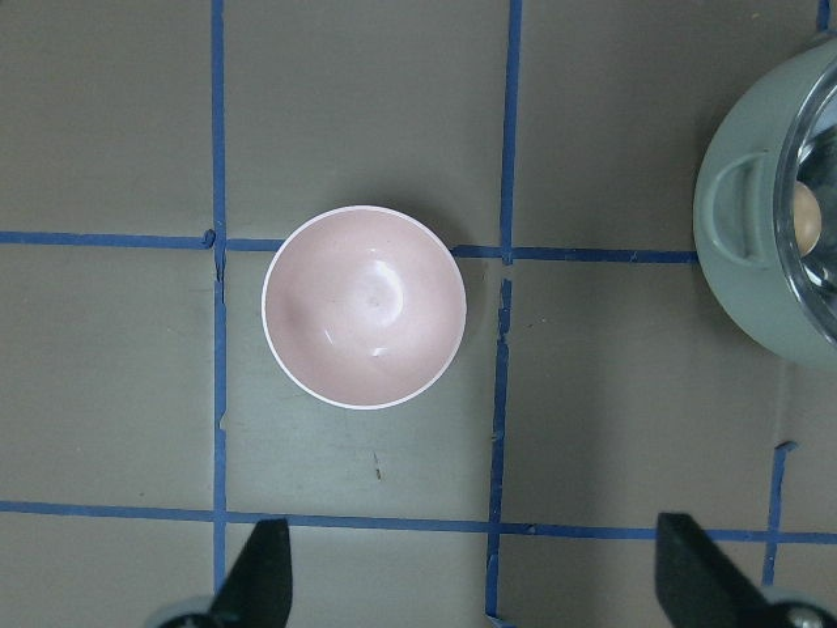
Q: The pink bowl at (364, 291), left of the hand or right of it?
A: Left
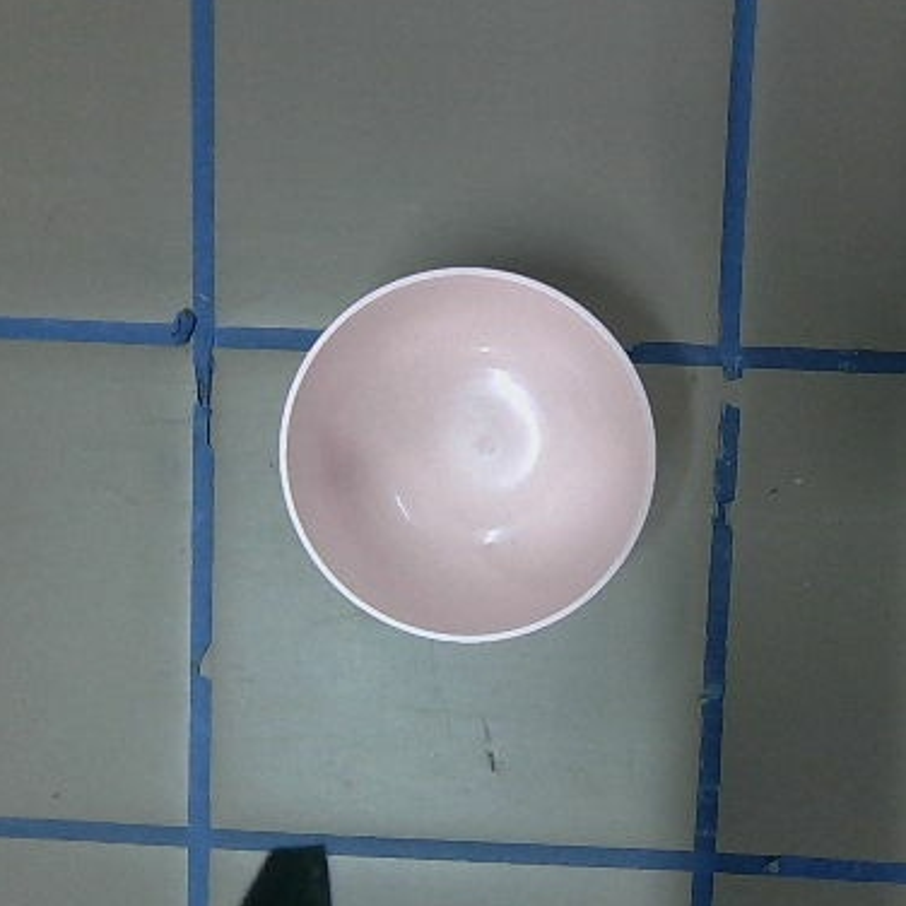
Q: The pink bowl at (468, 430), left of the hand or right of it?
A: Left
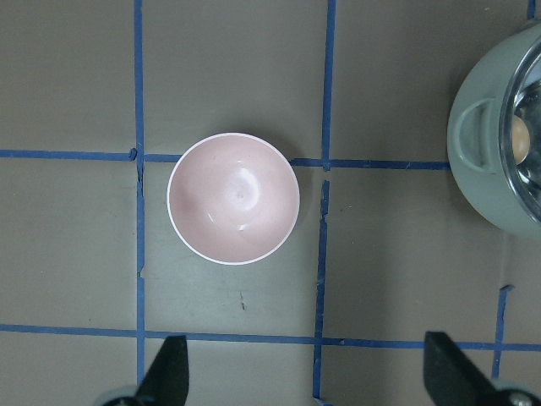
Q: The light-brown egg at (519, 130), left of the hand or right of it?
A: Right
